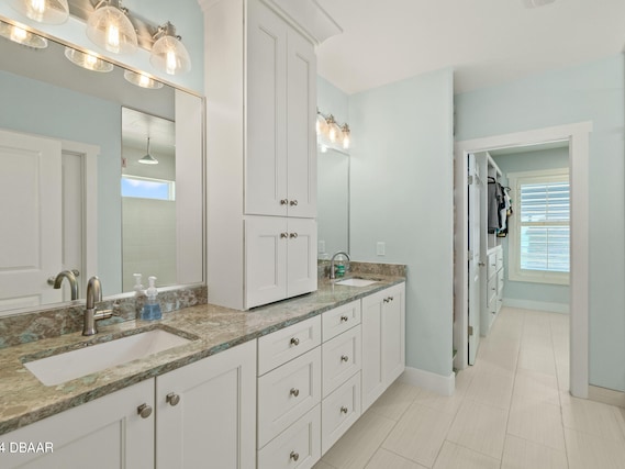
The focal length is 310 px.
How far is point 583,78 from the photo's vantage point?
2.34 metres

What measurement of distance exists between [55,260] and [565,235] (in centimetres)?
596

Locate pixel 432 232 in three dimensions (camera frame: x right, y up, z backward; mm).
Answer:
(972, 18, -2531)

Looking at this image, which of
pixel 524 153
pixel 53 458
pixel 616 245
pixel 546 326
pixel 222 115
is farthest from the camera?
pixel 524 153

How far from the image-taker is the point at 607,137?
7.40ft

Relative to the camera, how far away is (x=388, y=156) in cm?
274

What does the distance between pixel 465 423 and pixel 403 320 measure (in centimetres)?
79

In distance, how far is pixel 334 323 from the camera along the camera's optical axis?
1721mm

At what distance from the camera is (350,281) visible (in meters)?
2.59

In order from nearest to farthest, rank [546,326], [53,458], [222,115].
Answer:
[53,458] → [222,115] → [546,326]

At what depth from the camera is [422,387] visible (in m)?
2.56

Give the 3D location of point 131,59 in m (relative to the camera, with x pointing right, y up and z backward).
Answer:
(-0.84, 0.81, -1.46)

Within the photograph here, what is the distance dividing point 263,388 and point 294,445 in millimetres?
401

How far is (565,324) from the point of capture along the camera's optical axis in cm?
413

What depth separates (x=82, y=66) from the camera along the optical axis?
4.30 ft

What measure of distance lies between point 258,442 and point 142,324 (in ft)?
2.25

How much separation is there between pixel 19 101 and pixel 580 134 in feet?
10.9

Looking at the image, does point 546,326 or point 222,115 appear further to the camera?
point 546,326

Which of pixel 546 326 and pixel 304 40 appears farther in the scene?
pixel 546 326

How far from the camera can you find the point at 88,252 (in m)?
1.31

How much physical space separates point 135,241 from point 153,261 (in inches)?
5.0

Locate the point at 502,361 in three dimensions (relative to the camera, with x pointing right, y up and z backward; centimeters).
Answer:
(185, -124, -303)
